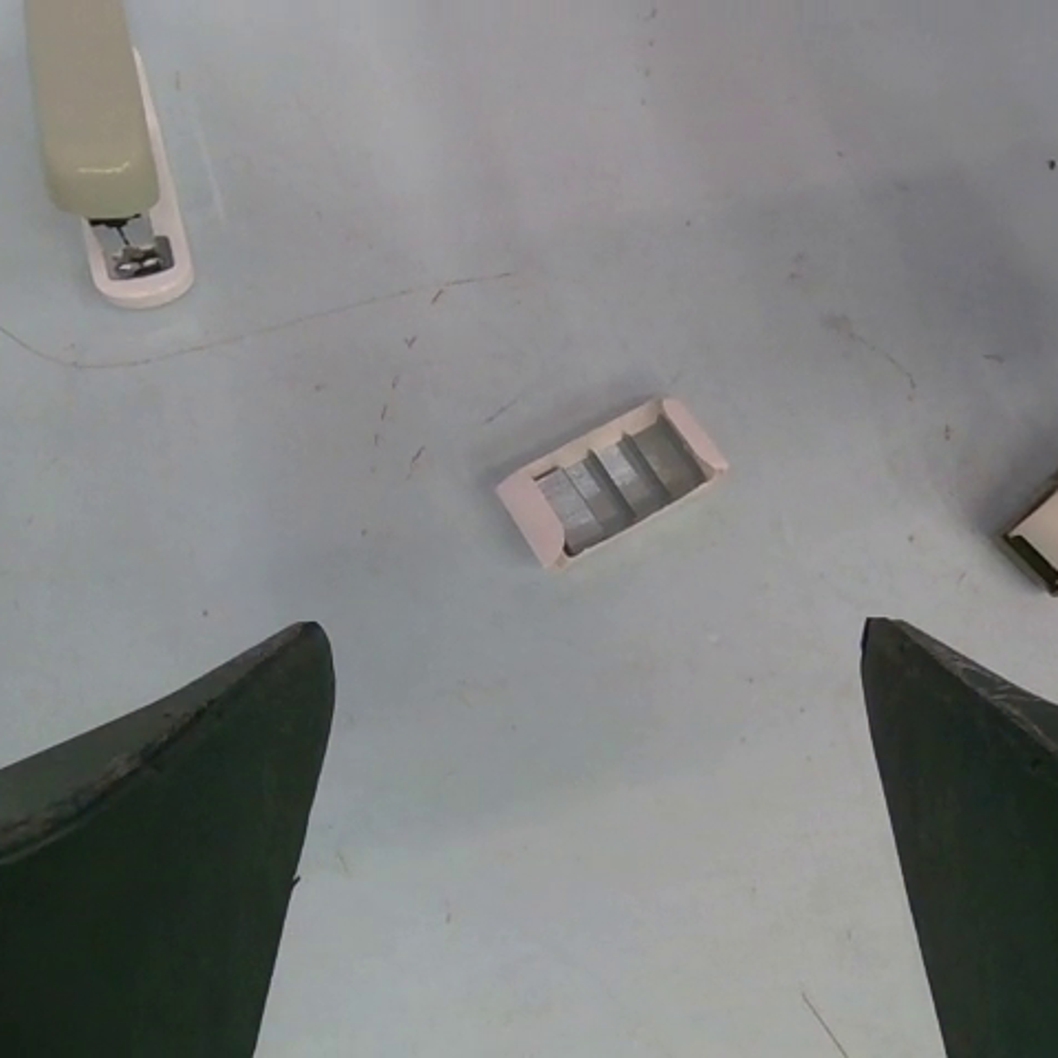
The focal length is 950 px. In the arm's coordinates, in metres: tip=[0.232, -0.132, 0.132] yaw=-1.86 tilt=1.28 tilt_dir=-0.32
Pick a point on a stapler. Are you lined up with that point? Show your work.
Stapler: at (104, 153)
Spot straight below the gripper: (547, 766)
Offset right in the picture ≈ -0.127 m
Offset up in the picture ≈ 0.151 m
Picture right, in the arm's axes = (cos(yaw), sin(yaw)) = (cos(-1.86), sin(-1.86)) = (-0.285, -0.958)
Picture up, in the arm's axes = (-sin(yaw), cos(yaw)) = (0.958, -0.285)
Move = offset right × picture right + offset up × picture up = -0.127 × (-0.285, -0.958) + 0.151 × (0.958, -0.285) = (0.181, 0.079) m
Goal = tip + move = (0.232, -0.132) + (0.181, 0.079) = (0.413, -0.053) m
Length of the move = √(0.181² + 0.079²) = 0.197 m
Lined up (within 0.02 m)? 0.197 ≥ 0.02, so no
